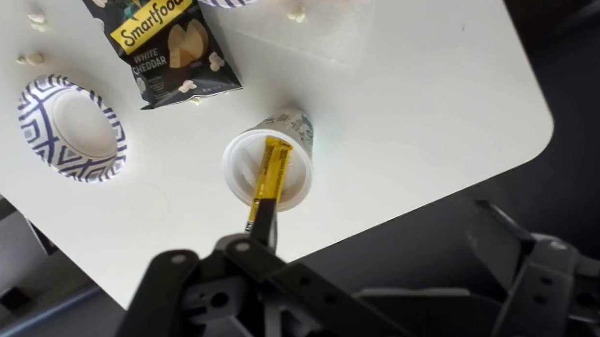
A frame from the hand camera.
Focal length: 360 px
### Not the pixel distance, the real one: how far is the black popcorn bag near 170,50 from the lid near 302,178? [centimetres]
21.0

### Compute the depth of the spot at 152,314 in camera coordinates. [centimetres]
8.6

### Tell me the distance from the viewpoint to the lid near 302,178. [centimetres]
36.4

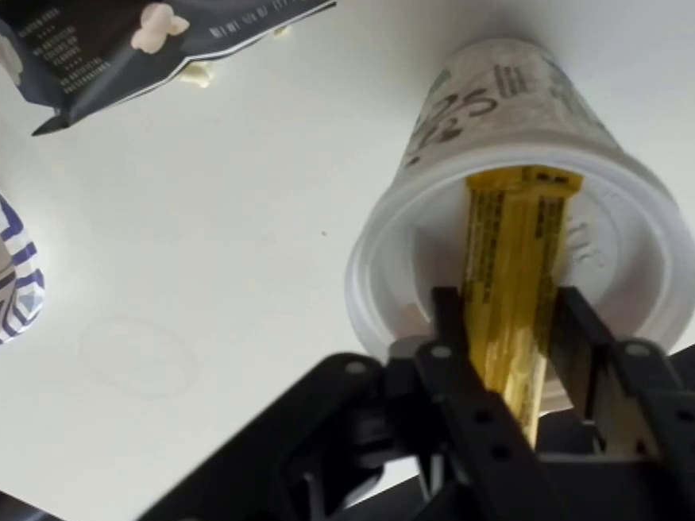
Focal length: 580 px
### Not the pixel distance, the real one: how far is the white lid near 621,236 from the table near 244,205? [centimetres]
19.1

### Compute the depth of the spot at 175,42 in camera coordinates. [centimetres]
21.6

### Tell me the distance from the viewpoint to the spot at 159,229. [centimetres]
31.3

